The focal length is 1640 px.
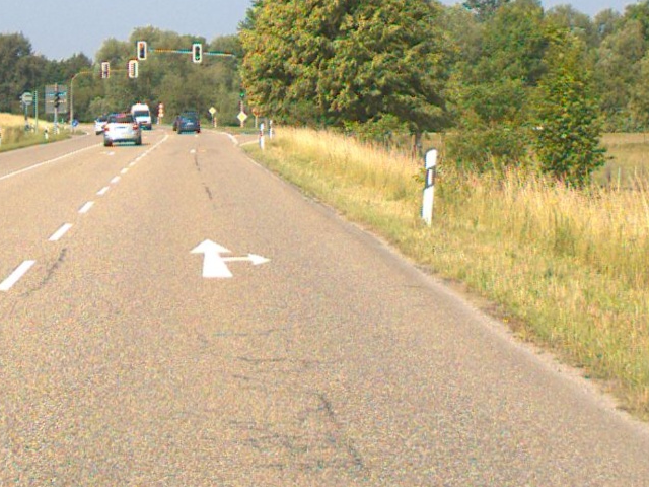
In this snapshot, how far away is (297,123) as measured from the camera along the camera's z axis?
248 feet

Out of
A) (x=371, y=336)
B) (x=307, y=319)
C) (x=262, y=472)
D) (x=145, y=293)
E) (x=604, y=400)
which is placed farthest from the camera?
(x=145, y=293)

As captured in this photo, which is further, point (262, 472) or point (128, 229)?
point (128, 229)

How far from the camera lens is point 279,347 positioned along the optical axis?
35.7 feet

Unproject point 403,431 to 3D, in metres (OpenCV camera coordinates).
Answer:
(0.37, 0.87, 8.12)

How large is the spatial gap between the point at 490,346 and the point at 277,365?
1.76 metres

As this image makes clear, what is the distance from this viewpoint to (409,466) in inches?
286

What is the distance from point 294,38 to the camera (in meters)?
77.2

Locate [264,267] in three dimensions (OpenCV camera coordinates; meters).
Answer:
(-0.60, 0.23, 16.21)

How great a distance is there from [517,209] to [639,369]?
12882 millimetres

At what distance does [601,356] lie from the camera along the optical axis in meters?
10.1

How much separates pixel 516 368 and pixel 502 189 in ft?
53.7

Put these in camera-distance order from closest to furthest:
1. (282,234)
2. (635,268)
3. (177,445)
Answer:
(177,445) < (635,268) < (282,234)

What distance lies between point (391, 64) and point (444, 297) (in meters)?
62.1

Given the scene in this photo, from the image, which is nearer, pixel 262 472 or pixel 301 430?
pixel 262 472

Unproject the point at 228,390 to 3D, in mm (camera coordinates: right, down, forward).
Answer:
(-535, 772, 9155)

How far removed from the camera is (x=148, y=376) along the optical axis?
953cm

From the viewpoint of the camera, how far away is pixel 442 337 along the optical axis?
1135 cm

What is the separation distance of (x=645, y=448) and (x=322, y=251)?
1042 cm

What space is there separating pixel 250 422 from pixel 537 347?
11.1 feet

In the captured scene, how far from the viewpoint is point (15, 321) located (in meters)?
12.0

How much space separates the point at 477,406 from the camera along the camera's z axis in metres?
8.76

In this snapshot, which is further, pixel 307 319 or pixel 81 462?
pixel 307 319
